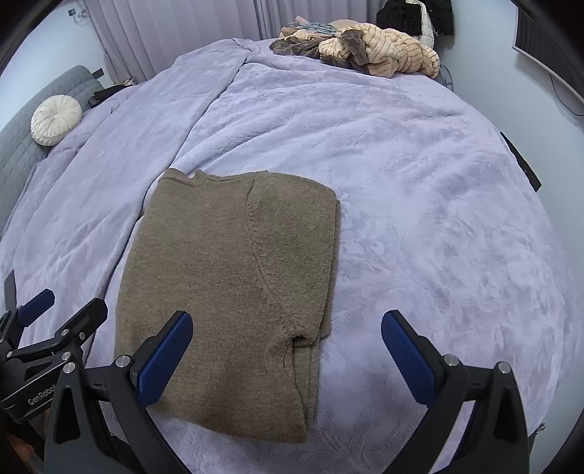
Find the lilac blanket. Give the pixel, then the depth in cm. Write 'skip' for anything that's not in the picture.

[420, 189], 25.6 cm

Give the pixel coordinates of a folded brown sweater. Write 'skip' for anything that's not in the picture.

[226, 292]

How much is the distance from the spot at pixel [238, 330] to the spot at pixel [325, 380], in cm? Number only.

8.2

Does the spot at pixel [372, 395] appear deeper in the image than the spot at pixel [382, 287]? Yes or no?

no

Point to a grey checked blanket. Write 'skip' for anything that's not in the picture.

skip

